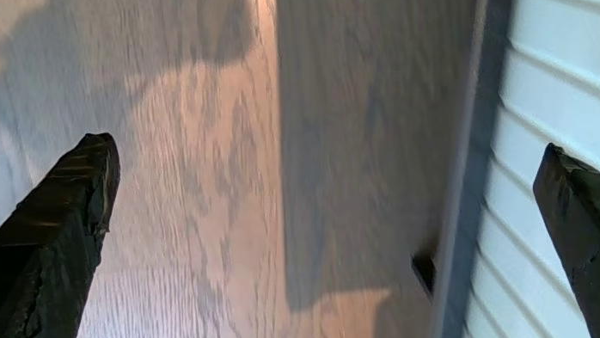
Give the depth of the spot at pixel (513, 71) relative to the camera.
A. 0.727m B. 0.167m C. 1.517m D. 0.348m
D.

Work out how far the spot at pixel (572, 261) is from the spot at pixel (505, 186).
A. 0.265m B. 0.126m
A.

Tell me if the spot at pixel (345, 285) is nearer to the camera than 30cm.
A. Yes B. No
B.

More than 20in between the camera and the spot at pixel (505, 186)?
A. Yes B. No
B.

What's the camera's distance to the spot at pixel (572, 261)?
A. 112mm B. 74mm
A.

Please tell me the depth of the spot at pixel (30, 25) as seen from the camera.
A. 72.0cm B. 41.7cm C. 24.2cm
B.

